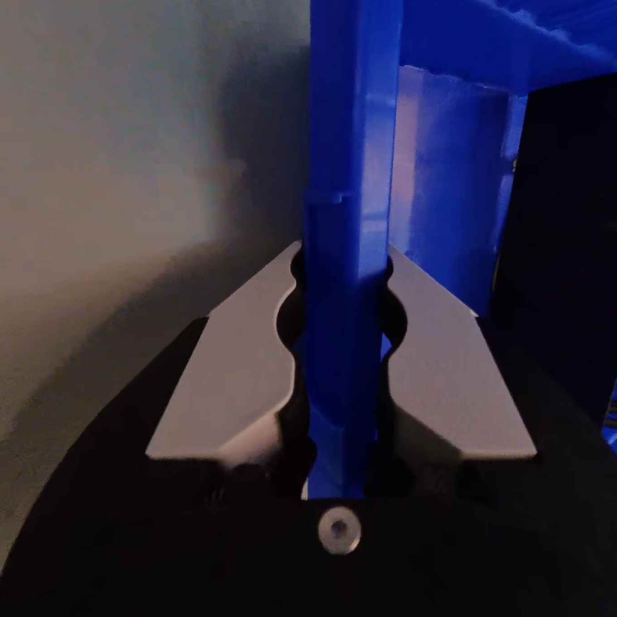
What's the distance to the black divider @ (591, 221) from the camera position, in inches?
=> About 6.5 in.
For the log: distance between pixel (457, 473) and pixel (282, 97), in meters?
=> Straight line: 0.132 m.
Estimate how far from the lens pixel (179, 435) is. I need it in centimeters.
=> That's 7.0 cm.
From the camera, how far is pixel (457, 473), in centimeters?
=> Around 6.3 cm.
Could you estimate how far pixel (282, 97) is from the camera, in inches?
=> Maybe 5.1 in.
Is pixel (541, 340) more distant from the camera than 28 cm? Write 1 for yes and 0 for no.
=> 0
